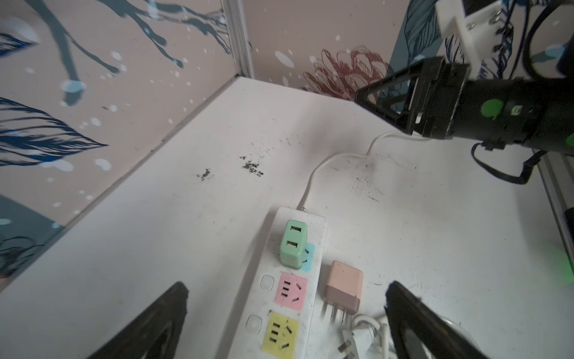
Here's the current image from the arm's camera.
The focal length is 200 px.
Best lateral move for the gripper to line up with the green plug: right.
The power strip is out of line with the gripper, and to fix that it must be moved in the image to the left.
